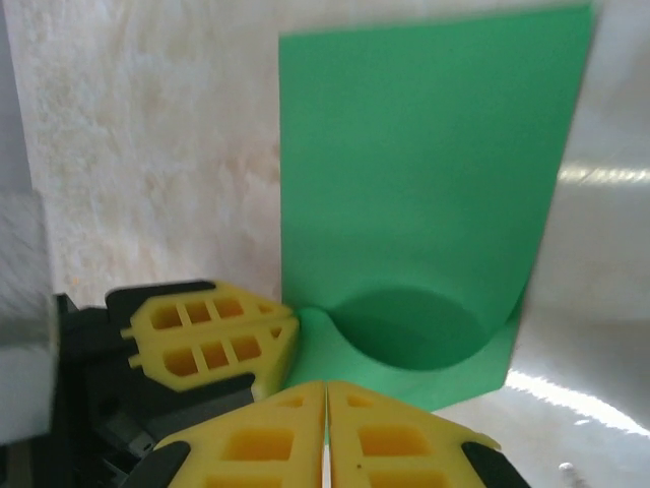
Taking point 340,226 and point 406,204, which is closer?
point 406,204

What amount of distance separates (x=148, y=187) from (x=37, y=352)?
21.0cm

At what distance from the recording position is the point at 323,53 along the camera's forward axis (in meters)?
0.14

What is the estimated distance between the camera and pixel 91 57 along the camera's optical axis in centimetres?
28.8

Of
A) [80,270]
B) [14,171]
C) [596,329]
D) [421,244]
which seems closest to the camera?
[596,329]

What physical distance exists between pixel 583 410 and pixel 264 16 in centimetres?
16.9

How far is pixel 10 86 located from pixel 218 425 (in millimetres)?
598

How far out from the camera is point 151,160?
244mm

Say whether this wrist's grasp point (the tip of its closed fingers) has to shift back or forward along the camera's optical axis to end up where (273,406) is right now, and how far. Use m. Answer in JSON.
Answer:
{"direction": "back", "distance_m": 0.017}

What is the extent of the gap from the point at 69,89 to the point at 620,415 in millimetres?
412

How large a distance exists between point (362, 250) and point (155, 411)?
3.17 inches

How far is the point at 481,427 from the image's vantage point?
0.12 m

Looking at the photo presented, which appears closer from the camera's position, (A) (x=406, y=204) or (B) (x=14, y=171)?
(A) (x=406, y=204)

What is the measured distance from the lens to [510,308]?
107mm

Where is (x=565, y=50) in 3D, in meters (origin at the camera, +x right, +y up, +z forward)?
(0.055, 0.045, 0.090)

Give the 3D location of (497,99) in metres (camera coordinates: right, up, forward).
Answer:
(0.044, 0.038, 0.102)

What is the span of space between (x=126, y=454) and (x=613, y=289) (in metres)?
0.13

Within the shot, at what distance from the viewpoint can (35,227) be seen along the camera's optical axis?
0.240 ft

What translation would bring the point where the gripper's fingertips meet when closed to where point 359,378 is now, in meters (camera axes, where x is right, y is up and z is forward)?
(0.011, -0.011, 0.047)

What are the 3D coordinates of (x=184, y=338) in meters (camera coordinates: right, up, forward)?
(-0.047, -0.030, 0.132)

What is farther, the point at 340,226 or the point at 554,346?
the point at 340,226

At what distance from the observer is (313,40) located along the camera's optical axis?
0.463 feet

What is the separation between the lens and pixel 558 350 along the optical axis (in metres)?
0.10

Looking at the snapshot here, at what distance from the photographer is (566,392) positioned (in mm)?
101

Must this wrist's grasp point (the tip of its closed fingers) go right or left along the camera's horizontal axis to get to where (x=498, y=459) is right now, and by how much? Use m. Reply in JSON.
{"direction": "right", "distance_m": 0.025}

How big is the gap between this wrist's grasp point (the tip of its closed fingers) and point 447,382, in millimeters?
46

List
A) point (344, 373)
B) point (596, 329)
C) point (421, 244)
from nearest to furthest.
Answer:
point (596, 329) < point (421, 244) < point (344, 373)
